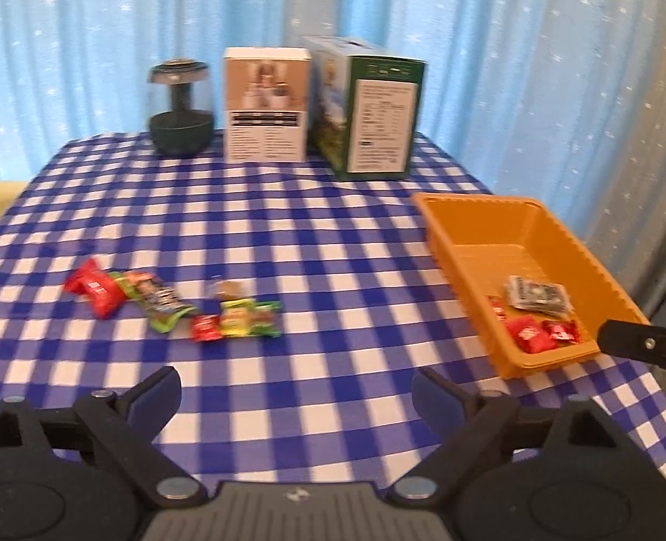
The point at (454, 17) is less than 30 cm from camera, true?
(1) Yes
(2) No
(2)
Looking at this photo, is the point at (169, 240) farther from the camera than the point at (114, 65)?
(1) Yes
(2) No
(2)
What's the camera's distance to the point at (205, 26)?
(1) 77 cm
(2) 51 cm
(1)
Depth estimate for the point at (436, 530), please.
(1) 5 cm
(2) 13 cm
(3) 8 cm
(1)
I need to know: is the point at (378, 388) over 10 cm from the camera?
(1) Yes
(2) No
(1)
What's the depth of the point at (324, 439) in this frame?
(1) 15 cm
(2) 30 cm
(2)
